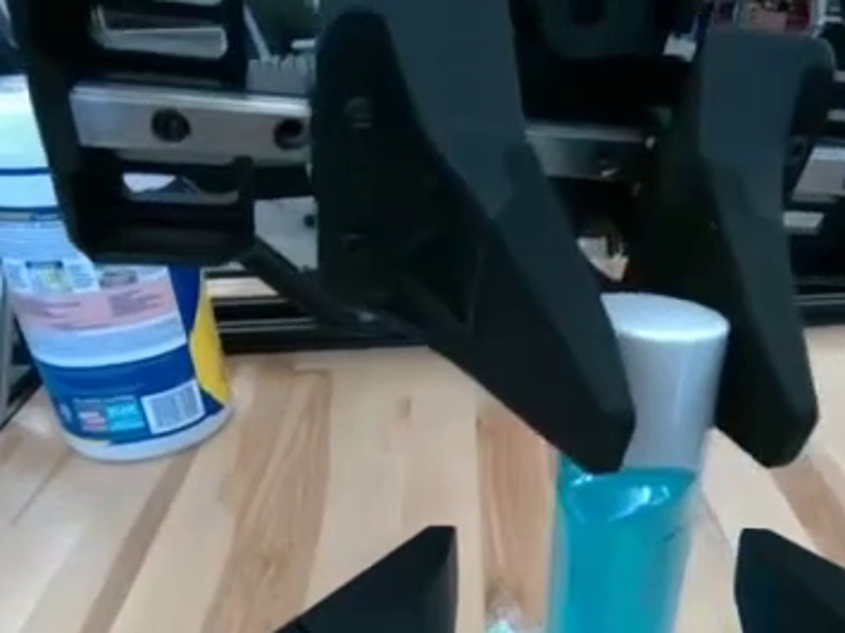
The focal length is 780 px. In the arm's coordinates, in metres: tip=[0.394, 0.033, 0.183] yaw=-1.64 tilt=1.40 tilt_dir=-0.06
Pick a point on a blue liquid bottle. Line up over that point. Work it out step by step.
Blue liquid bottle: pixel (620, 593)
Spot straight below the gripper: (599, 560)
Offset right in the image ≈ 0.004 m
Offset up in the image ≈ 0.002 m
Image right, in the arm's axes = (cos(yaw), sin(yaw)) = (cos(-1.64), sin(-1.64)) = (-0.069, -0.998)
Image up, in the arm's axes = (-sin(yaw), cos(yaw)) = (0.998, -0.069)
Move = offset right * image right + offset up * image up = 0.004 * (-0.069, -0.998) + 0.002 * (0.998, -0.069) = (0.002, -0.004) m
Target = tip + move = (0.394, 0.033) + (0.002, -0.004) = (0.396, 0.029) m
Length of the move = sqrt(0.002^2 + (-0.004)^2) = 0.004 m
Lined up before the move (within 0.02 m)? 0.004 < 0.02, so yes
